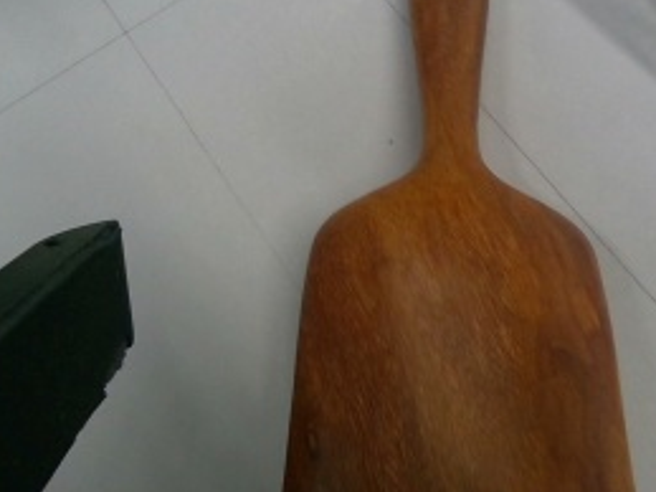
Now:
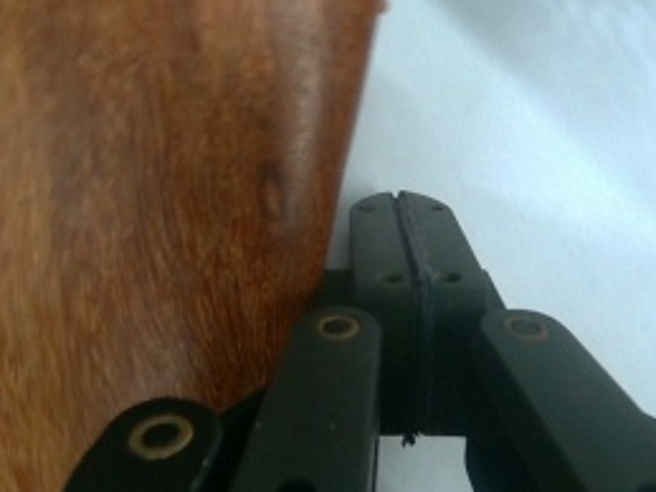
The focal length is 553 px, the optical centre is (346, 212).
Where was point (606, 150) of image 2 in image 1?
out of view
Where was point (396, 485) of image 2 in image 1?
out of view
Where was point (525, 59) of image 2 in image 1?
out of view
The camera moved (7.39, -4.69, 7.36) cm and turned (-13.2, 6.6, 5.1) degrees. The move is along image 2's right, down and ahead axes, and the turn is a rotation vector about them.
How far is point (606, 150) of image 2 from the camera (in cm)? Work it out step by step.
In image 1: out of view, so can't triangulate
Depth by eye ~ 11.8 cm
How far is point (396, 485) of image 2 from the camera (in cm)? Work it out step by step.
In image 1: out of view, so can't triangulate
Depth by eye ~ 11.4 cm
